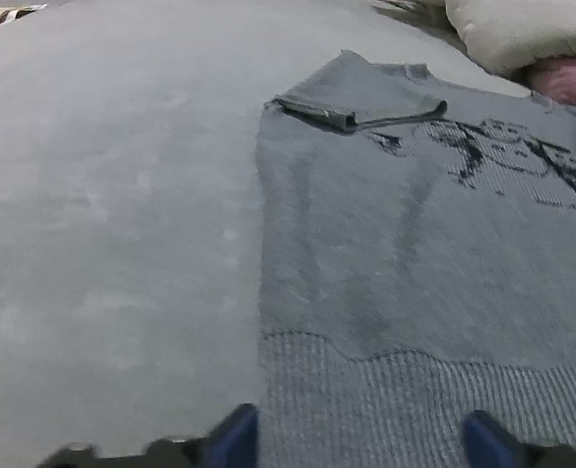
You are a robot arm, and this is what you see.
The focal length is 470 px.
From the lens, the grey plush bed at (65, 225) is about 0.229 m away.
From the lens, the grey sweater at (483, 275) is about 0.215 m away.
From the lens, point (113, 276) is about 0.200 m away.
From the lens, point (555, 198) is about 0.304 m away.
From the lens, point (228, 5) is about 0.968 m away.
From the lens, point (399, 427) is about 0.143 m away.
